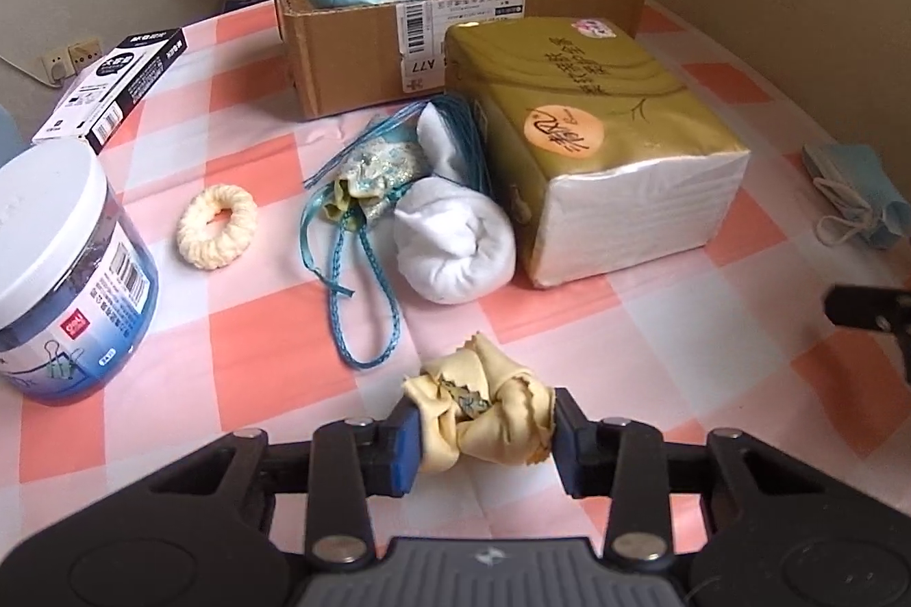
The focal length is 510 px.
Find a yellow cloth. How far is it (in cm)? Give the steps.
Location: (481, 406)
Endpoints: (416, 405), (554, 394)
Size in pixels = √((554 - 416)² + (405 - 394)²) = 138 px
Actual size ≈ 3.6 cm
Depth = focal length × actual size / size in pixels = 510 × 3.6 / 138 = 13.3 cm
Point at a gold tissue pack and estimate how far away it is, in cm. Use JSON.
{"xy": [611, 165], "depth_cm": 17.3}
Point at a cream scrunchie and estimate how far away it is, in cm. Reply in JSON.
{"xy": [204, 252], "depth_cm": 20.4}
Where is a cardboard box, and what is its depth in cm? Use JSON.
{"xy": [352, 57], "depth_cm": 25.3}
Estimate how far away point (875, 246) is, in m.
0.238
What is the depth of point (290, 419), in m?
0.170
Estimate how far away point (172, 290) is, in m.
0.203
